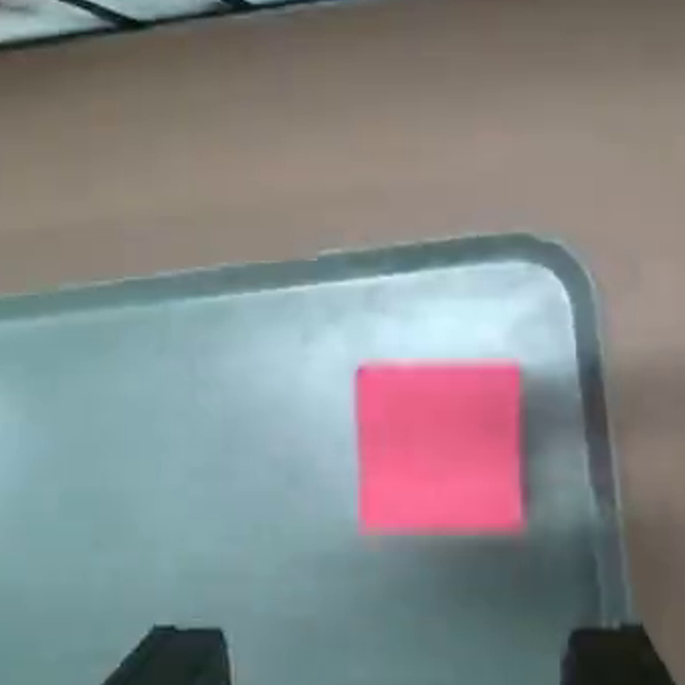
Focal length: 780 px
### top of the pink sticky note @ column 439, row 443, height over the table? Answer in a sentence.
Its top is 63 millimetres up.

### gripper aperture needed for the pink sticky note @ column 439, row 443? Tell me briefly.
About 57 millimetres.

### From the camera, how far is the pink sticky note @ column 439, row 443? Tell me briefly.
277 millimetres.

